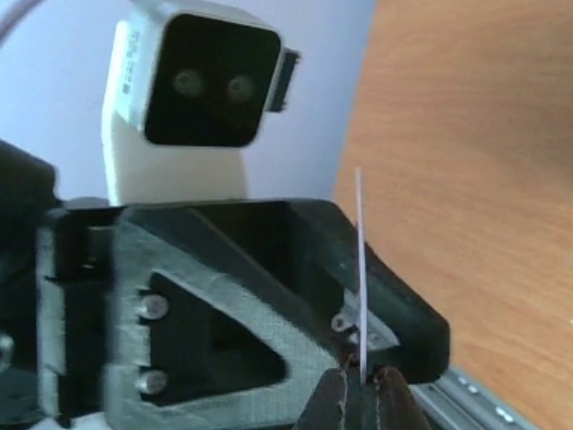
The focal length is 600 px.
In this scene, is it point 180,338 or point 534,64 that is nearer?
point 180,338

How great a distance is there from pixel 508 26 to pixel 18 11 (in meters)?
0.475

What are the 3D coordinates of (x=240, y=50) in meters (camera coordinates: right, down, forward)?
(-0.014, -0.051, 0.185)

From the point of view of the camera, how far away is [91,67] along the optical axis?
0.644 metres

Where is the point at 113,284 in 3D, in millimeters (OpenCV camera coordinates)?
(-50, 20, 181)

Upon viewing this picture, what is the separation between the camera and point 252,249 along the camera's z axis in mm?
196

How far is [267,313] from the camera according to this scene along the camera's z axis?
14.1cm

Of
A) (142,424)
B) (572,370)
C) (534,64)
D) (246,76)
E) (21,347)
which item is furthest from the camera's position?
(534,64)

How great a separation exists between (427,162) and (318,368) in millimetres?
379

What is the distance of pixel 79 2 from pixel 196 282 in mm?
563

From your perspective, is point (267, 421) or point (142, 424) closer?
point (267, 421)

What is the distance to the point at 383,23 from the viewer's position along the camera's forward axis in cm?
61.6

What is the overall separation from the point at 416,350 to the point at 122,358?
80 mm

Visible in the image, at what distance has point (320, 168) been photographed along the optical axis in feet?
2.405

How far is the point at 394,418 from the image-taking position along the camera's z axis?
2.93 inches

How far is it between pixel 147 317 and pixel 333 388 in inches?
3.60

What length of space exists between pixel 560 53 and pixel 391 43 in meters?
0.255

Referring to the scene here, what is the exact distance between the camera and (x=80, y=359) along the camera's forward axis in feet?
0.597

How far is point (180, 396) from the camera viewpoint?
0.166 metres

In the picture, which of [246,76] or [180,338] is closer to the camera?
[180,338]

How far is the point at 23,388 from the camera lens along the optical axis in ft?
0.944

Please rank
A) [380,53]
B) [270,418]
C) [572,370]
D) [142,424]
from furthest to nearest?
[380,53] > [572,370] > [142,424] > [270,418]

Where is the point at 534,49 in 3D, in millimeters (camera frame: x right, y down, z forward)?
(166, -111, 377)
